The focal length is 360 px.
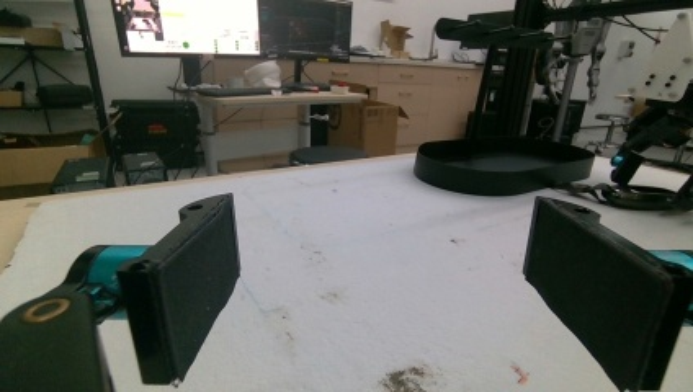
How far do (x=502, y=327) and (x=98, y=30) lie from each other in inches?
103.88

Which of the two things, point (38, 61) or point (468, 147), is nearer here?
point (468, 147)

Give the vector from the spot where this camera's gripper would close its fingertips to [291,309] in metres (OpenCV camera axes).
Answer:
(-0.043, 0.062, 0.103)

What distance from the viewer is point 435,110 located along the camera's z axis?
2.841m

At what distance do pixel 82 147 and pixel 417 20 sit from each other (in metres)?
2.415

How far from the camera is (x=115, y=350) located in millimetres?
176

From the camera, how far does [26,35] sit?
81.23 inches

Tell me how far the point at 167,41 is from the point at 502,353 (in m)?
1.706

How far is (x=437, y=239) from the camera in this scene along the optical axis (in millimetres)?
329

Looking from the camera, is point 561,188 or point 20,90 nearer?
point 561,188

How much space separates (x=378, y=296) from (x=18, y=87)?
2913 mm

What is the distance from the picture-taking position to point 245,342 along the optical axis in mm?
188

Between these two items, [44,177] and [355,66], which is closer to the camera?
[44,177]

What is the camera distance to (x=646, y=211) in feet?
1.316

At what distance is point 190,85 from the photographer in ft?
5.634

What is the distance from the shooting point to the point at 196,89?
5.294ft

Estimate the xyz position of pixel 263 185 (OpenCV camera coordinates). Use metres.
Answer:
(-0.104, -0.014, 0.446)

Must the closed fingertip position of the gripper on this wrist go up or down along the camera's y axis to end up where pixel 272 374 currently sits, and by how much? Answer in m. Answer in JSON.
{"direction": "down", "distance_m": 0.077}

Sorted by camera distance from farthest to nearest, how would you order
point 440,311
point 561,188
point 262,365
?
point 561,188, point 440,311, point 262,365

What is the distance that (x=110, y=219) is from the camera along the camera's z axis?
0.334 meters

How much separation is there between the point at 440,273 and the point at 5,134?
275.1 cm

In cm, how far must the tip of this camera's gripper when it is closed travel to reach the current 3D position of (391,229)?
23.6

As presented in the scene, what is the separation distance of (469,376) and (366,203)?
0.815 feet

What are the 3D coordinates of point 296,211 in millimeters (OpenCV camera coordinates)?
(-53, 16, 379)

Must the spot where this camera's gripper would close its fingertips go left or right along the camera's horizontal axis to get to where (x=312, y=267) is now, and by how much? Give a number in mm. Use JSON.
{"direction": "left", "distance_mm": 35}

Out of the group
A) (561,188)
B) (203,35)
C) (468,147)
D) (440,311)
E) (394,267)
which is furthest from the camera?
(203,35)

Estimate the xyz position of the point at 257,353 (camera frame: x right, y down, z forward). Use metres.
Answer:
(-0.046, 0.080, 0.180)
